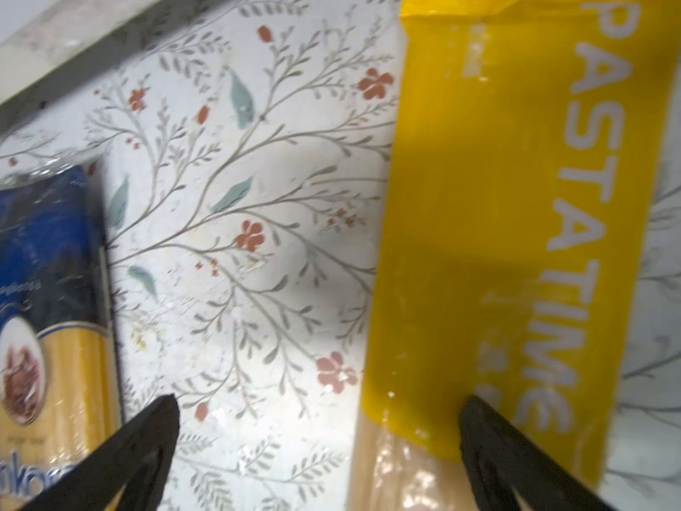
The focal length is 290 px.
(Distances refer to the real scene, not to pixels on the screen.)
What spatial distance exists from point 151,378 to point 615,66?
235mm

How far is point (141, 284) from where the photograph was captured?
15.9cm

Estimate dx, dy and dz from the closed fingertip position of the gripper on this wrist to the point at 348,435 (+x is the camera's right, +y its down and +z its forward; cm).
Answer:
(1.1, 3.0, 4.1)

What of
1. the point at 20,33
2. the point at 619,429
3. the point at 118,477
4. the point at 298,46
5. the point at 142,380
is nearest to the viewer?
the point at 118,477

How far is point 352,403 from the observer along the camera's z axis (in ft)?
0.444

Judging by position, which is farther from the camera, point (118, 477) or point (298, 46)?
point (298, 46)

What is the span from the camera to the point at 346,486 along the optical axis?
0.448 feet

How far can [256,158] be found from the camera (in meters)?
0.143

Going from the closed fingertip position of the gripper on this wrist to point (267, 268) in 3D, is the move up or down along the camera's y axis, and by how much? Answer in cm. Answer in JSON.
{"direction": "up", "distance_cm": 4.3}

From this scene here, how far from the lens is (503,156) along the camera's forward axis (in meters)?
0.097

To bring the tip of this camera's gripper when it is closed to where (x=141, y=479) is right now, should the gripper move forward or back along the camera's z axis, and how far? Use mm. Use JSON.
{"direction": "back", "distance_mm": 17}

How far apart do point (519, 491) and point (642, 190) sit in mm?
89

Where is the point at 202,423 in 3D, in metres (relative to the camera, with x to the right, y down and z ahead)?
(-0.075, 0.085, 0.152)

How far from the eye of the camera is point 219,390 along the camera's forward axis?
15.0cm

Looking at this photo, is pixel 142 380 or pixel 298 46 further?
pixel 142 380

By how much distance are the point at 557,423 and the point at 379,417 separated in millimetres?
58

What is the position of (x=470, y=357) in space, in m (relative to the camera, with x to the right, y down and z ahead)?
(0.044, 0.032, 0.102)

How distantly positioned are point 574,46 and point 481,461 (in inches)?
4.75

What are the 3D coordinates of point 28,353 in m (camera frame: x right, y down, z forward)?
(-0.171, 0.050, 0.144)

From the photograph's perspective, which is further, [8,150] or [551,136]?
[8,150]

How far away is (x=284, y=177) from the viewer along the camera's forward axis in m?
0.140

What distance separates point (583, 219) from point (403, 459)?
0.100 m

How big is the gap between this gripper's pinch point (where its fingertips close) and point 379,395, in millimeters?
31

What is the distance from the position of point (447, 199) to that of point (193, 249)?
0.423 feet

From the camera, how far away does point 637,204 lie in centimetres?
9.4

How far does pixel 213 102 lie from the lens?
14.7 cm

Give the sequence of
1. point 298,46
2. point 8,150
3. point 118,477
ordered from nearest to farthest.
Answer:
point 118,477, point 298,46, point 8,150
